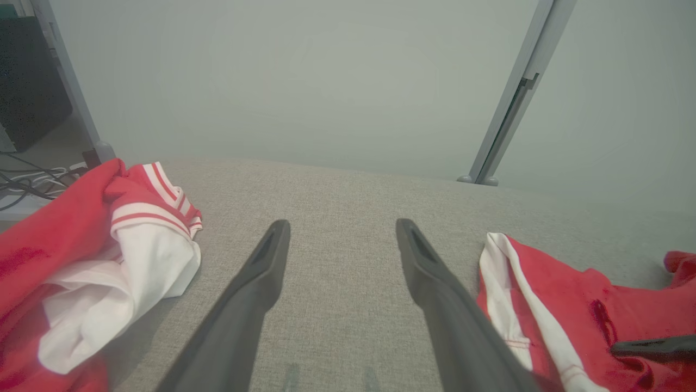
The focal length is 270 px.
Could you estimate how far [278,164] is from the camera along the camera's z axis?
1.334 feet

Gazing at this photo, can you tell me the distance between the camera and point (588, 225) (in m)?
0.35

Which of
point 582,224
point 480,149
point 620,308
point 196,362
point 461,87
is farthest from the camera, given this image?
point 480,149

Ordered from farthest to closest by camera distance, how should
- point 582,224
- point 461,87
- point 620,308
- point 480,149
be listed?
1. point 480,149
2. point 461,87
3. point 582,224
4. point 620,308

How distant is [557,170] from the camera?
70.4cm

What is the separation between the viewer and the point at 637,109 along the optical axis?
0.60m

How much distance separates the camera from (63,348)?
13.0 centimetres

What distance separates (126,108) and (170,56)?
181 millimetres

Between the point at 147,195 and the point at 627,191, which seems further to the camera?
the point at 627,191

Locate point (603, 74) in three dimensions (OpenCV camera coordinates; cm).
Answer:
(56.5, -29.8, 56.2)

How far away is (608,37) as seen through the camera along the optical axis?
521 mm

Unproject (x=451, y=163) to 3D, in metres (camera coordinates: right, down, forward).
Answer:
(0.267, -0.118, 0.698)

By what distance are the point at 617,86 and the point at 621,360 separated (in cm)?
70.9

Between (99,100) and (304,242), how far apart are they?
70.4 cm

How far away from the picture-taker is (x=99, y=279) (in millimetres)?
154

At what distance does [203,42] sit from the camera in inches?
21.14

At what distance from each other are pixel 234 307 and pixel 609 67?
2.763 ft

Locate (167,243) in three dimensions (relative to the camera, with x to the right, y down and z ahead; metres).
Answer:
(-0.128, 0.025, 0.185)

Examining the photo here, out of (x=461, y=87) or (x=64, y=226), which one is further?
(x=461, y=87)

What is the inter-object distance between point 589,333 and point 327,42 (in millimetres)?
600

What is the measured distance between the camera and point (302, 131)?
64.9 cm

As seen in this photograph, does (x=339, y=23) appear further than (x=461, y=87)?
No

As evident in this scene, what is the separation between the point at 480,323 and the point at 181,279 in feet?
0.69
